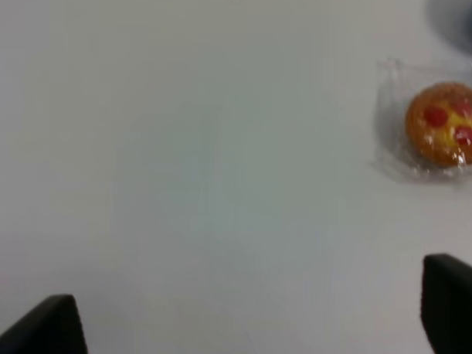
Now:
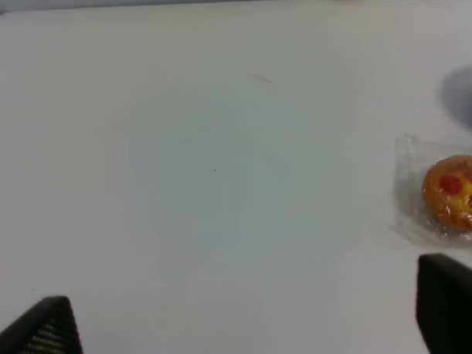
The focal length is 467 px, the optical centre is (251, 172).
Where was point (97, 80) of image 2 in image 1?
[41, 1]
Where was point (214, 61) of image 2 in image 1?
out of view
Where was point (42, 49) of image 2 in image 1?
out of view
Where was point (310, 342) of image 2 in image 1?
[286, 287]
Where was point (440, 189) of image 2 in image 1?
[424, 121]
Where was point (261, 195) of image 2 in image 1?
[233, 133]
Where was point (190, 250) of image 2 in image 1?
[158, 196]
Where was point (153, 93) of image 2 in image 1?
[106, 15]
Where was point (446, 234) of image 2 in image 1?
[428, 170]
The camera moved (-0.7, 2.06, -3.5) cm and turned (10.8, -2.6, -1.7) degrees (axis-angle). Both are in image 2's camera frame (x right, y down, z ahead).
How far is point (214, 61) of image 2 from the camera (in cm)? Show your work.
Match in image 1: out of view, so can't triangulate
Depth ≈ 55.8 cm
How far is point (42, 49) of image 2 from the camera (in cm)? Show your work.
Match in image 1: out of view, so can't triangulate
Depth ≈ 57.5 cm
